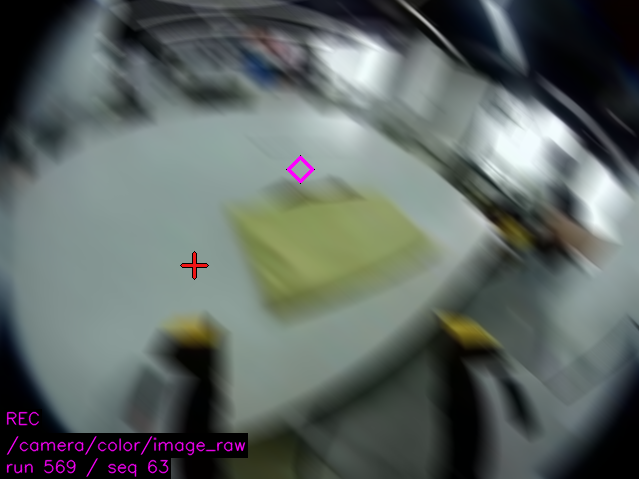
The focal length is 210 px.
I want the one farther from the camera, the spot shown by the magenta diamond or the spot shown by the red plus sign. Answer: spot shown by the magenta diamond
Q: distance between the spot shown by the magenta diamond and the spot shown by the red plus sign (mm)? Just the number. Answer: 355
